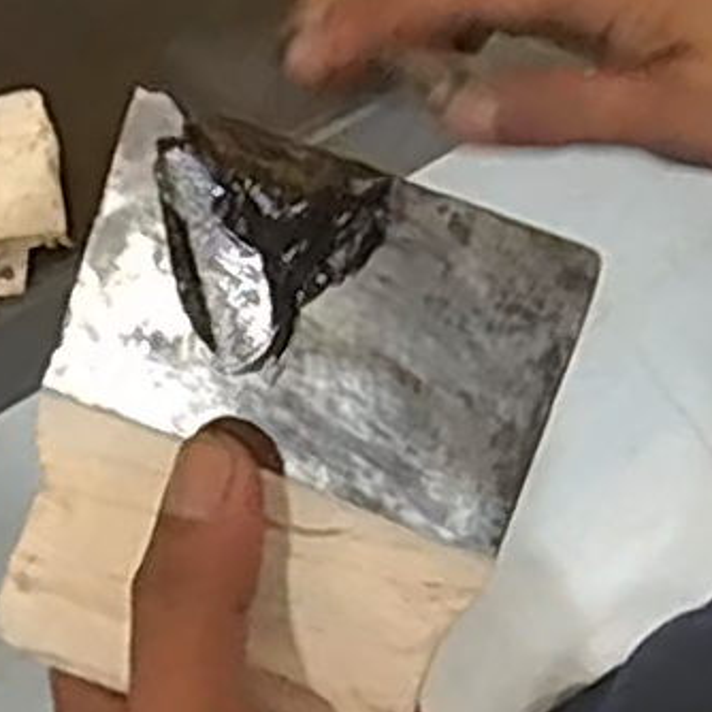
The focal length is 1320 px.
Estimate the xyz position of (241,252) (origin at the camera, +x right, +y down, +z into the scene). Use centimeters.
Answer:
(-2.1, -1.9, 23.8)

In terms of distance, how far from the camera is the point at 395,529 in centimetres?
24.8

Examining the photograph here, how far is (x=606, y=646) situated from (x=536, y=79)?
1237 millimetres

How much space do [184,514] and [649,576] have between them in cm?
132.1

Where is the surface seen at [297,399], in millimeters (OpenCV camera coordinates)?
(-11, 8, 245)

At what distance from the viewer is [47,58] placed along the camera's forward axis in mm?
766

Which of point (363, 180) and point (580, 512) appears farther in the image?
point (580, 512)

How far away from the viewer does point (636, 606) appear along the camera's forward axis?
1.49 metres

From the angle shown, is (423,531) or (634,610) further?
(634,610)

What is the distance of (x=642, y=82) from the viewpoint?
33.2 cm

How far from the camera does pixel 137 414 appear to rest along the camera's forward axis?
24.9 cm

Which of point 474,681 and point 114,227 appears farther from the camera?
point 474,681

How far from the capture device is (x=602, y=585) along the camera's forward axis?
1494 millimetres

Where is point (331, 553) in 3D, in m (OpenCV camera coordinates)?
(-0.005, 0.036, 0.249)

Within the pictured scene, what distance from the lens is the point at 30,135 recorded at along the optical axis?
74.0 centimetres

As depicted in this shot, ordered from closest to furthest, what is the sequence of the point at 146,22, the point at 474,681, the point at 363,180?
1. the point at 363,180
2. the point at 146,22
3. the point at 474,681

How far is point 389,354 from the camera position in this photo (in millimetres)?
242

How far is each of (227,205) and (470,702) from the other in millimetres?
1302

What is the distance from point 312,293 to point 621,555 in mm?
1311

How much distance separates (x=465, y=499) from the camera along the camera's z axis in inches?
9.66

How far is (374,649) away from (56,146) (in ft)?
1.80

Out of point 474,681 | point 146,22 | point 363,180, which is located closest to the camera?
point 363,180

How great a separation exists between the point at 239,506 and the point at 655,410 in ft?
4.35
